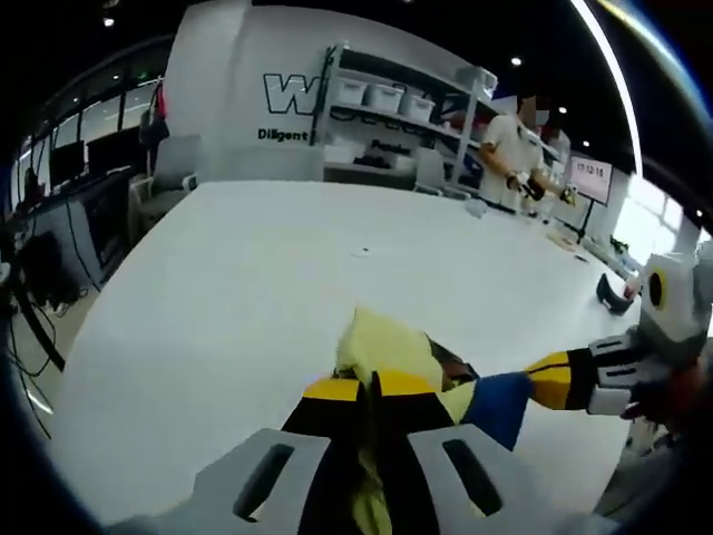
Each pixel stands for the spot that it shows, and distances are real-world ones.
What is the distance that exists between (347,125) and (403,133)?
29.29 inches

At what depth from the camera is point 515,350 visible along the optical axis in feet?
0.904

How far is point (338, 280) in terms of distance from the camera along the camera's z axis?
1.166ft

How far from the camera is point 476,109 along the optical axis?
225.5cm

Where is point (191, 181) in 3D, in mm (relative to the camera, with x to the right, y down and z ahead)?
(-1262, -639, 1331)

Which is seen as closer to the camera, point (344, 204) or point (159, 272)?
point (159, 272)

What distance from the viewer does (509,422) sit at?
0.337 feet

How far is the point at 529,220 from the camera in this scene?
138.5 centimetres

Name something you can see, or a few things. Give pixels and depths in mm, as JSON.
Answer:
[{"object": "wide white desk", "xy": [245, 290], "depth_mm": 295}, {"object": "person", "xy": [515, 151], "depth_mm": 1141}]

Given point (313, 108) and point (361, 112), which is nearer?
point (361, 112)

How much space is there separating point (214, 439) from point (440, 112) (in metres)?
3.511

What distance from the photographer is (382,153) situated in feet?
8.571

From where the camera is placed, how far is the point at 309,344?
0.241 meters

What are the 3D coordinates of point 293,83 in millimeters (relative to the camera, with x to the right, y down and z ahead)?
(-706, -1918, 1832)

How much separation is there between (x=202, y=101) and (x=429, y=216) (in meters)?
2.256

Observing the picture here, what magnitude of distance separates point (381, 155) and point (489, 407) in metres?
2.895

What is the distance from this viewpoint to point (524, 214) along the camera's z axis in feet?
4.792

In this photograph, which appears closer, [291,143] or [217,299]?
[217,299]
